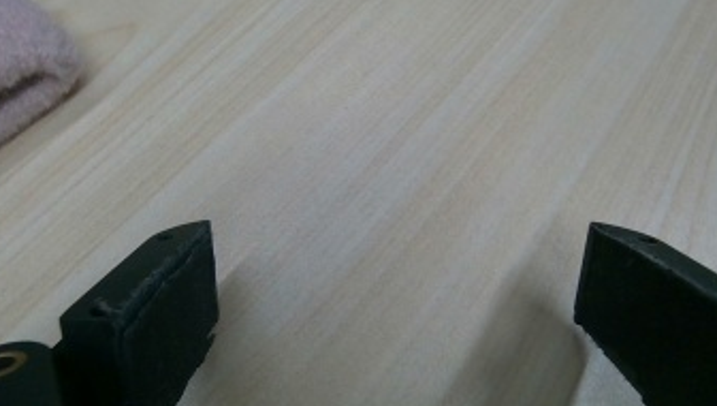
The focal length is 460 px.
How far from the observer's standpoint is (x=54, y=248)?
0.106 metres

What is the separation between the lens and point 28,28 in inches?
4.47

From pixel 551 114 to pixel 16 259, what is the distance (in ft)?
0.459

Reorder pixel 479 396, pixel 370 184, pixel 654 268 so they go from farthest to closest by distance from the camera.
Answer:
pixel 370 184, pixel 479 396, pixel 654 268

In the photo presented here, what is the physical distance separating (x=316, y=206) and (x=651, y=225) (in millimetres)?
83

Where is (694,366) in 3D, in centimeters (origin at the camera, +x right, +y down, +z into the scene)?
(4.8, 2.3, 6.5)

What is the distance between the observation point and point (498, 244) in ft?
0.363

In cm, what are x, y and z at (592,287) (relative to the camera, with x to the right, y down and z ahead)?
(4.3, 1.6, 8.5)

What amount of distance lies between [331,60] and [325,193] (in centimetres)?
4.3

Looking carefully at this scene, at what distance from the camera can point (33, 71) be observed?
0.113 meters

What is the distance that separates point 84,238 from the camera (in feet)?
0.353

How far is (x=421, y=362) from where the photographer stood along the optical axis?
9.8cm

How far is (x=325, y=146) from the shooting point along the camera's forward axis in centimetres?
12.1

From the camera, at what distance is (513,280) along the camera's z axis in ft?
0.351

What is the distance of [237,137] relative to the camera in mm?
122

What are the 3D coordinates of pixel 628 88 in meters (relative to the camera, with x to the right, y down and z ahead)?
(0.078, -0.033, 0.134)

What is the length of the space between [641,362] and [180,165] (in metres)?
0.107

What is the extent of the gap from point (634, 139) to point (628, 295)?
0.218ft

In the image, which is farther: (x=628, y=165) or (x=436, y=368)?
(x=628, y=165)

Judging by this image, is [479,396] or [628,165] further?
[628,165]

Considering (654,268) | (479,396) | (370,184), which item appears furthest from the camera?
(370,184)

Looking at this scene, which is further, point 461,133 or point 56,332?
point 461,133

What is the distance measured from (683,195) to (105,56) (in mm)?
162
